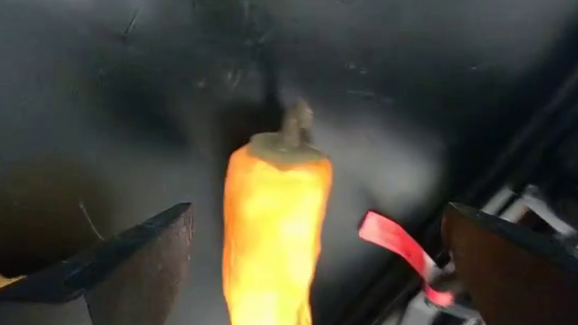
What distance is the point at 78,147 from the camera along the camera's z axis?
0.13 metres

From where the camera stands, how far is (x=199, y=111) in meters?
0.13

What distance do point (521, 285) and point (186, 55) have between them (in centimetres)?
11.8

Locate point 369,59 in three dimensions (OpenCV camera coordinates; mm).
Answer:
(31, -39, 131)

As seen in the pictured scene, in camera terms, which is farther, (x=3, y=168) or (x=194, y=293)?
(x=194, y=293)

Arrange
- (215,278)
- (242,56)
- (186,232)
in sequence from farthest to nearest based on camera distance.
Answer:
(215,278)
(242,56)
(186,232)

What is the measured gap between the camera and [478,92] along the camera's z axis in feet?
0.47

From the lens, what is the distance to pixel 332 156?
14.6 cm

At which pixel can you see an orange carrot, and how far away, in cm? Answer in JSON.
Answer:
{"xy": [274, 243], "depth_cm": 11.8}

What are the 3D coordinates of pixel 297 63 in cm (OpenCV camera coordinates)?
(0.3, -3.7, 12.7)

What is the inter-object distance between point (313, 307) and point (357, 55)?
0.433ft

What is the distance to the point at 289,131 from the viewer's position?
126 mm

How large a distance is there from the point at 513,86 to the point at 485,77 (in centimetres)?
1.5

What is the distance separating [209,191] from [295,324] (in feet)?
0.21

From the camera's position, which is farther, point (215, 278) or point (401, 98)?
point (215, 278)

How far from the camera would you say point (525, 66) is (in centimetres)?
14.2

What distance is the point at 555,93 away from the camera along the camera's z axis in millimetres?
145

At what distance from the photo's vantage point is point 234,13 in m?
0.12
